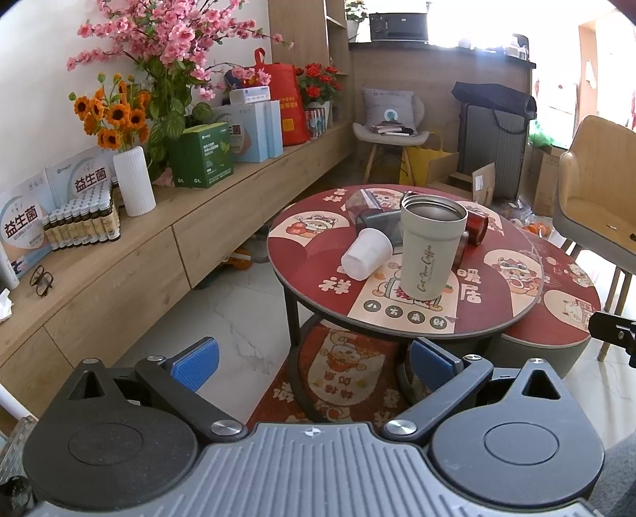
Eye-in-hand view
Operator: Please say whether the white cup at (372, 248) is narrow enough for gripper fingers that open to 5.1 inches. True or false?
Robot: True
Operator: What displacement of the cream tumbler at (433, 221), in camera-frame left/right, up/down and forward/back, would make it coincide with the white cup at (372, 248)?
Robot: 2.2 inches left, 1.0 inches down, 4.6 inches forward
